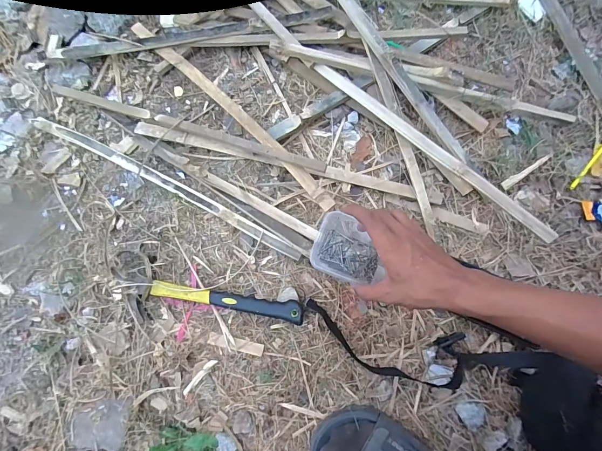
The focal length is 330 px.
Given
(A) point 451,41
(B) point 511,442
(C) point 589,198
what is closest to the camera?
(B) point 511,442

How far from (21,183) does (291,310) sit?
1.662ft

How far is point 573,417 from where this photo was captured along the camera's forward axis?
1.325ft

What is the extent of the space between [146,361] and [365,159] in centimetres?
46.0

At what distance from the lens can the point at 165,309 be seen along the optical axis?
1.652ft

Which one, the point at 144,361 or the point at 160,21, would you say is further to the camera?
the point at 160,21

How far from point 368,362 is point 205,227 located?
327mm

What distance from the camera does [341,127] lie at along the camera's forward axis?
1.865ft

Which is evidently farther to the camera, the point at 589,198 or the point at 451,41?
the point at 451,41

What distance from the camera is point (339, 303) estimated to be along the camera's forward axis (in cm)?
50.9

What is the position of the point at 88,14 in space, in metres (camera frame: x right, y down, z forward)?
(-0.388, -0.385, 0.604)

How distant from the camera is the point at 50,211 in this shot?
1.816 ft

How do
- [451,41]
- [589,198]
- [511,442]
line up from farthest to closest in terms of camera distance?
[451,41]
[589,198]
[511,442]

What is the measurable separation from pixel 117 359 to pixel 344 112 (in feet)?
1.719

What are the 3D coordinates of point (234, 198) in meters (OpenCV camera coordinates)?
(-0.106, -0.042, 0.526)

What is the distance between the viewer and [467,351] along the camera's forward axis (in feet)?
1.634

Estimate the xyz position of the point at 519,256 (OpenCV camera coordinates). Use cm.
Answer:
(34.1, 4.8, 51.6)

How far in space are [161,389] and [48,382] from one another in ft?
0.569

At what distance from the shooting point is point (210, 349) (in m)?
0.490

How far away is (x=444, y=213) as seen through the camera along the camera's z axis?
1.795 ft

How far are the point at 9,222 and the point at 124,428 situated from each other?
385mm

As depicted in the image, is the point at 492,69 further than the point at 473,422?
Yes

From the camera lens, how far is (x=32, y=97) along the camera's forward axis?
59.6cm
